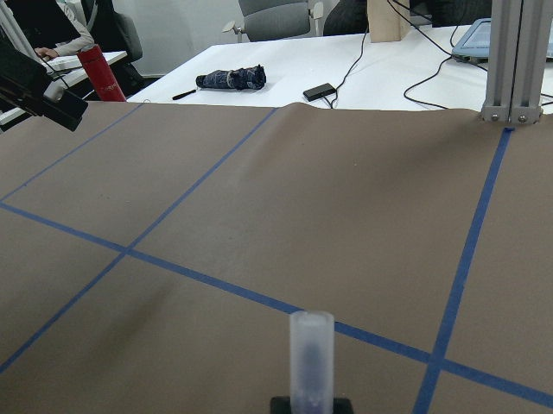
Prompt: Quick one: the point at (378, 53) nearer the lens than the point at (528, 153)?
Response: no

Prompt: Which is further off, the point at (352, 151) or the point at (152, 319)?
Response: the point at (352, 151)

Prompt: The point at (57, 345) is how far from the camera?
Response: 43.7 centimetres

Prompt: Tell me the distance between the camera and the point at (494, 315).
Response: 33.8 centimetres

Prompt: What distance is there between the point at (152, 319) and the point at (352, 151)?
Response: 35.5 centimetres

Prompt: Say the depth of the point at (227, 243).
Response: 49.9 centimetres

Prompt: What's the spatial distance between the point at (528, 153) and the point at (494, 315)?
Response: 24.6 centimetres

